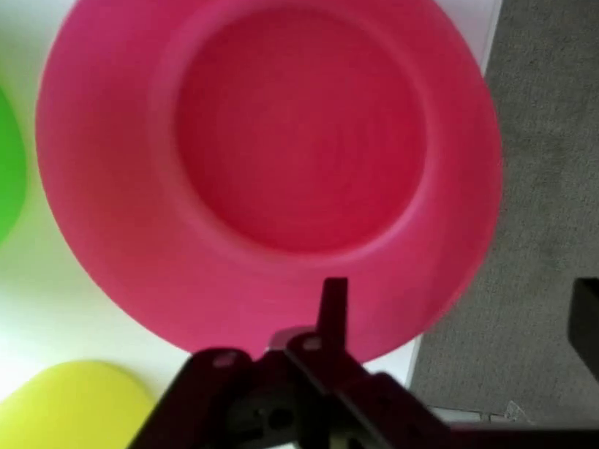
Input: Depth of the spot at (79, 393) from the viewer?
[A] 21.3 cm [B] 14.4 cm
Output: [A]
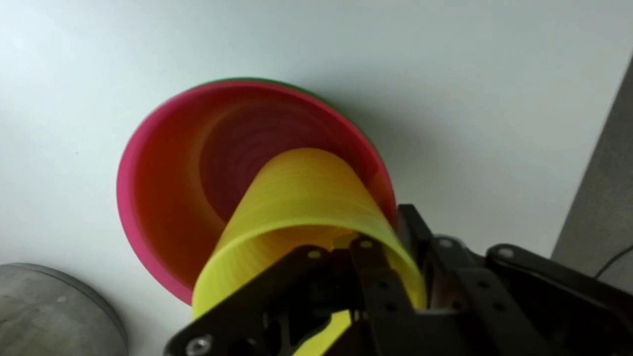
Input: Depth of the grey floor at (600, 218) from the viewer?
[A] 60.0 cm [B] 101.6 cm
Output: [B]
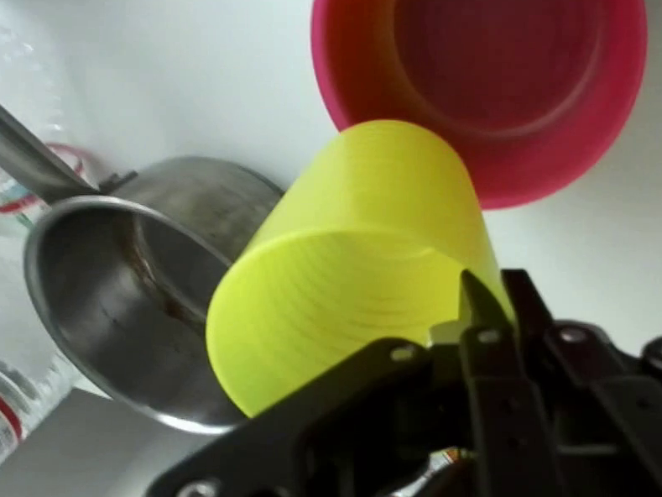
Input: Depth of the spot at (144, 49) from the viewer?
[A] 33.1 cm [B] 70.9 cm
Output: [A]
